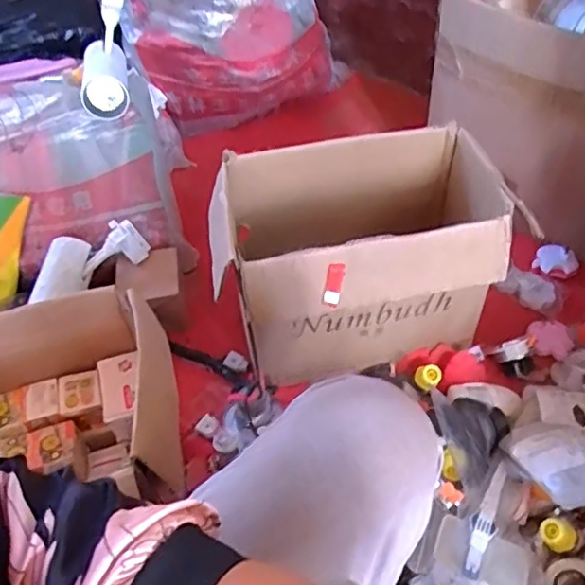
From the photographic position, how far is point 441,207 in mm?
991

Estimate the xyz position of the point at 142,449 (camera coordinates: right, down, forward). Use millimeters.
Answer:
(-143, 149, 569)

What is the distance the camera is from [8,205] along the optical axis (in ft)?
3.362

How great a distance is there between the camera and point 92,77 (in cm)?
103.5

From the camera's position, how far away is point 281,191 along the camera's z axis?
3.056 feet

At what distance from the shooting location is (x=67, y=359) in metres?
0.747

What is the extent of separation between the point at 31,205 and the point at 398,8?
0.919 meters

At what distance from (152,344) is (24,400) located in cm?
23.2

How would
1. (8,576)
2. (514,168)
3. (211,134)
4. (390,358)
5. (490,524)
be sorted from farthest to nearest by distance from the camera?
(211,134) > (514,168) > (390,358) > (490,524) > (8,576)

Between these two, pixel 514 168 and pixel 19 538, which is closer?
pixel 19 538

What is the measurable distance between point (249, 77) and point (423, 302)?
2.234 feet

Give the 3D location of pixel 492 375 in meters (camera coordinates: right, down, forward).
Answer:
(0.320, 0.132, 0.957)

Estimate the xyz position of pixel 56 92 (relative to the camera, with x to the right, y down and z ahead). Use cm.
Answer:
(-42.2, -35.8, 107.1)

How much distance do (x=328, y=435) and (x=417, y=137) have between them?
0.613 meters

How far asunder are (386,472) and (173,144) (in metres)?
1.073

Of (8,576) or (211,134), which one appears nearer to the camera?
(8,576)

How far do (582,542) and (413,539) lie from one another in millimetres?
445

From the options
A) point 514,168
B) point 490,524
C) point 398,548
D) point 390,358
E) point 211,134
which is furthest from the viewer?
point 211,134

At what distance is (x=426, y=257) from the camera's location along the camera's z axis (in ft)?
2.527

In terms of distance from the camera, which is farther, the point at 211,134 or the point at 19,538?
the point at 211,134

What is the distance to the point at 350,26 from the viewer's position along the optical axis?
1429 mm

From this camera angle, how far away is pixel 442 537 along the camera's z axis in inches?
27.98

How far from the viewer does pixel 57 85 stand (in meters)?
1.095
